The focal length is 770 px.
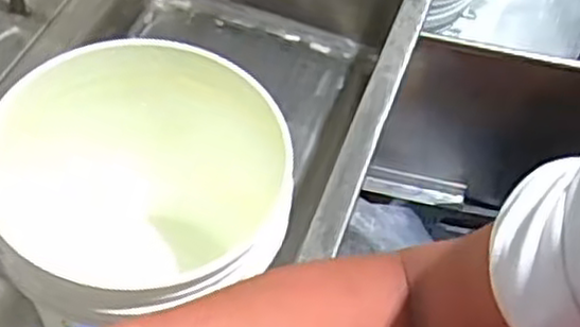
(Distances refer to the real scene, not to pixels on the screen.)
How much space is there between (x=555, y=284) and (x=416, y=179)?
135.2 centimetres

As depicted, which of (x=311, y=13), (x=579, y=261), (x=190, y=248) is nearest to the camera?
(x=579, y=261)

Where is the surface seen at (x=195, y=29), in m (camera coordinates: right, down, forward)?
(-0.163, -0.232, 1.327)

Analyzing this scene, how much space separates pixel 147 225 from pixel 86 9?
0.417 meters

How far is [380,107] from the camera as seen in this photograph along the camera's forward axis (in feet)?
3.265

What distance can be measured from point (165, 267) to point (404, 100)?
65.8cm

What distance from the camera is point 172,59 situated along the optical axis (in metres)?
0.829

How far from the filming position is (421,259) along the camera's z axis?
449 mm

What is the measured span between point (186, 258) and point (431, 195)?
2.445 feet

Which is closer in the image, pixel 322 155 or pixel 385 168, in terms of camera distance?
pixel 322 155

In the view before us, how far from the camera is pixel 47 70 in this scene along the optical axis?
0.842 meters

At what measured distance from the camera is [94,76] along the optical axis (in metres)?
0.856

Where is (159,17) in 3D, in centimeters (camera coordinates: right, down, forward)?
(-22.6, -25.3, 133.0)

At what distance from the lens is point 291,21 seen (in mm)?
1317

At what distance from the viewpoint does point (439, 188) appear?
167.0 centimetres

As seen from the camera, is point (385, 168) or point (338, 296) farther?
point (385, 168)

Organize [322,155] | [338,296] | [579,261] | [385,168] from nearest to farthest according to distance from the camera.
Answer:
[579,261] → [338,296] → [322,155] → [385,168]

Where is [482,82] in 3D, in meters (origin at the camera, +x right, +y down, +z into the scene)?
(0.354, -0.149, 1.413)

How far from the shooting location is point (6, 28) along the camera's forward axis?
99.5 cm

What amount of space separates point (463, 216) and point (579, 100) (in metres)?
0.375

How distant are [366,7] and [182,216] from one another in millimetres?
485

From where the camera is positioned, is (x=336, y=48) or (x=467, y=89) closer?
(x=336, y=48)

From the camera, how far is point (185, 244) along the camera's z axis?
1.064 meters
